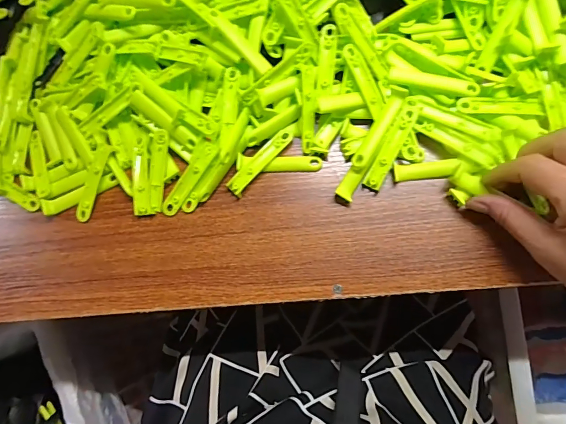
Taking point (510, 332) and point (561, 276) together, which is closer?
point (561, 276)

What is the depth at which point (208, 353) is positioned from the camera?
16.82 inches

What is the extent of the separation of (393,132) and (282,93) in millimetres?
102

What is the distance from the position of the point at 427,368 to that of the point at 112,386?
1.626 feet

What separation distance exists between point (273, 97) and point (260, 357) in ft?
0.928

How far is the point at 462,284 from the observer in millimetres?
303

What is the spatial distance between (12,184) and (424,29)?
419 mm

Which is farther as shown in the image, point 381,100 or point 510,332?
point 510,332

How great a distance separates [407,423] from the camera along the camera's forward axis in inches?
15.00

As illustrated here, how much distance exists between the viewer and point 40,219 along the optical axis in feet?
1.174

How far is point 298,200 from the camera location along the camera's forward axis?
0.335m

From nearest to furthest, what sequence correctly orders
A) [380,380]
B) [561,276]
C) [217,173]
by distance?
[561,276]
[217,173]
[380,380]

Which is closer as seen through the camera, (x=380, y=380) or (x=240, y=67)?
(x=240, y=67)

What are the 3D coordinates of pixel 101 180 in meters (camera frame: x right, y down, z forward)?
(-0.171, -0.029, 0.349)

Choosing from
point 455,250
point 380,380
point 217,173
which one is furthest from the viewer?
point 380,380

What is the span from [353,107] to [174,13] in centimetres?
18.7

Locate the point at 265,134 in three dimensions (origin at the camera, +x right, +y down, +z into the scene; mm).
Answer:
(-16, -70, 336)

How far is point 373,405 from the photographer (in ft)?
1.243

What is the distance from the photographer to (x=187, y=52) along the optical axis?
338 millimetres

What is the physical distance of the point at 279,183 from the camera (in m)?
0.339

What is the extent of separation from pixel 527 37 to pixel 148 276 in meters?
0.384

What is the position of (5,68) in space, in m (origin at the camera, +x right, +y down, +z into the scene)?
(-0.288, -0.149, 0.385)

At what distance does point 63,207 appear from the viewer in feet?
1.167
